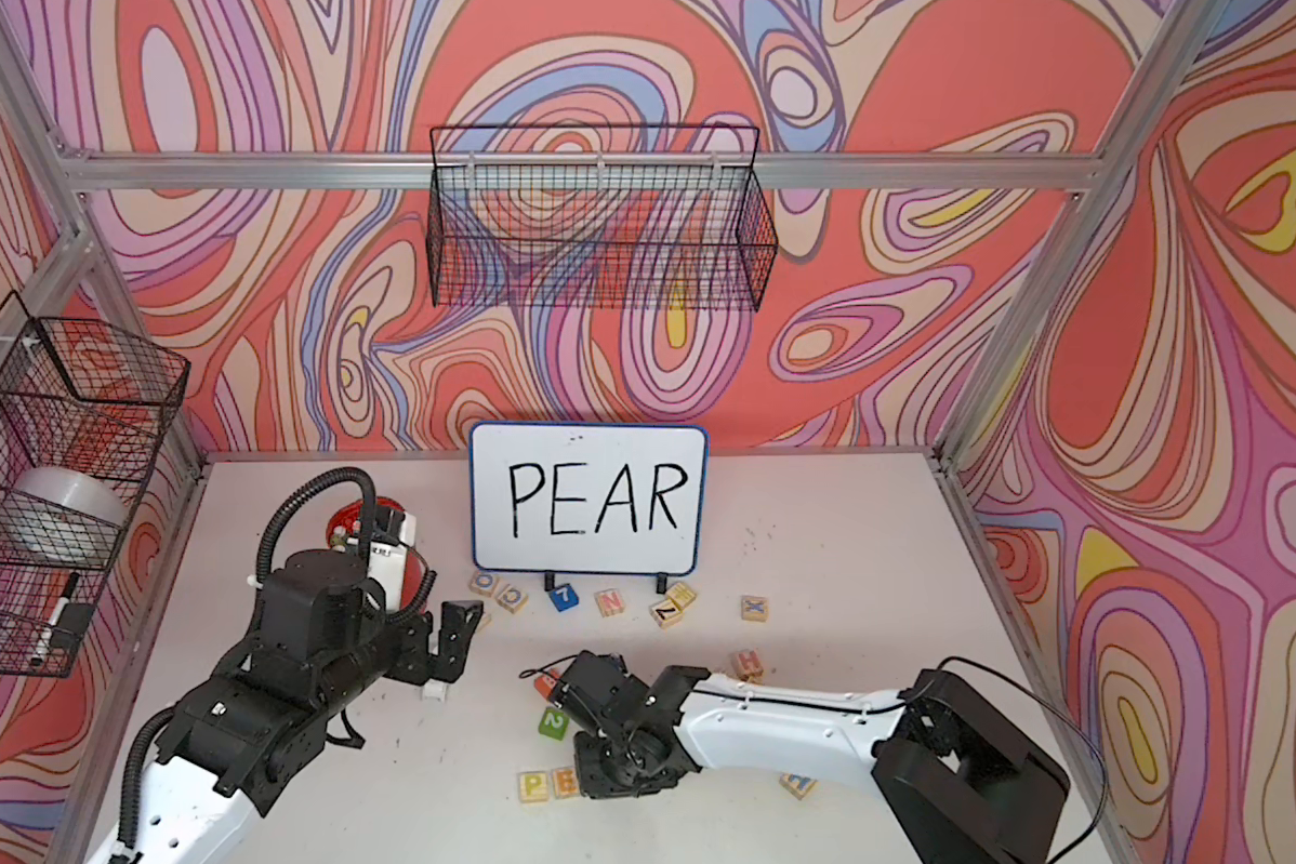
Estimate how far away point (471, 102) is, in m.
0.883
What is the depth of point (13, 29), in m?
0.801
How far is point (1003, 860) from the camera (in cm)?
46.2
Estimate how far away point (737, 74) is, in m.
0.861
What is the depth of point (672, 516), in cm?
102.3
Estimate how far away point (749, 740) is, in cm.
58.3
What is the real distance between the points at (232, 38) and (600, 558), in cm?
71.5
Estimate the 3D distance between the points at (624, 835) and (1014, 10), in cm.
95.4
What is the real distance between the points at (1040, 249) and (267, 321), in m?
1.011
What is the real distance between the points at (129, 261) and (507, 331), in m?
0.490
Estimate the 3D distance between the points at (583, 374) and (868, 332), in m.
0.404
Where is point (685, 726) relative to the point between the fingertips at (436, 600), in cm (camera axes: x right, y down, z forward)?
21.1, 8.8, -12.1
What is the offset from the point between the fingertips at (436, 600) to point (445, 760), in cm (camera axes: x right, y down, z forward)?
-1.2, 20.1, 17.5
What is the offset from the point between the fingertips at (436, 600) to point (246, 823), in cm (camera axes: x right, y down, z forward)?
-8.4, 11.4, -25.8
